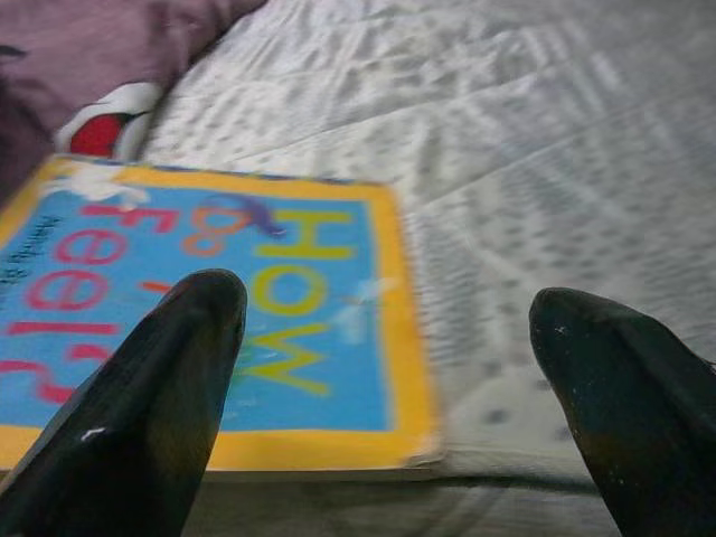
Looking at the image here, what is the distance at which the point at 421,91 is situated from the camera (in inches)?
15.13

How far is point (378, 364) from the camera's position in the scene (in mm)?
176

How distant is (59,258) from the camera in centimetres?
19.5

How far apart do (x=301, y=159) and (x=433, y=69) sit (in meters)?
0.20

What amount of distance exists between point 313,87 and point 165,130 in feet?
0.41

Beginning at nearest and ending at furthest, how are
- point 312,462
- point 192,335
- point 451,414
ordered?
point 192,335
point 312,462
point 451,414

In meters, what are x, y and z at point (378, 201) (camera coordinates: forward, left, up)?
(0.258, -0.010, 0.038)

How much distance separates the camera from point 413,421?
6.23 inches

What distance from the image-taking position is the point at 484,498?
0.16 metres

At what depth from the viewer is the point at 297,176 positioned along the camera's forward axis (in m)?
0.28

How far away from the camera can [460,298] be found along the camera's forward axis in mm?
219

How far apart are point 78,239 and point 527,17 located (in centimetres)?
58.9

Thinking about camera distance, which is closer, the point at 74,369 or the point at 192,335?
the point at 192,335

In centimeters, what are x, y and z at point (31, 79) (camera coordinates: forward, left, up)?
(28.3, 20.4, 11.7)

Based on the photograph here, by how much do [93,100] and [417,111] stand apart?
0.734 ft

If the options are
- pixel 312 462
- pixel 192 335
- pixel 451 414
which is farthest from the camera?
pixel 451 414

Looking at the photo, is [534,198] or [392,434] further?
[534,198]

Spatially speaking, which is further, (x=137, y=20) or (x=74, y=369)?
(x=137, y=20)

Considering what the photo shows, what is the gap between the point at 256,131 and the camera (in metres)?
0.32

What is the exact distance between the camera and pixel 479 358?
19.5 centimetres

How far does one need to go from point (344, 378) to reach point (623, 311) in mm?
108

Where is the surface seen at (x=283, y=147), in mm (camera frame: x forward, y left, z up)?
(304, 51, 81)

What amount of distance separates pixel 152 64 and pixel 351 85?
5.99 inches
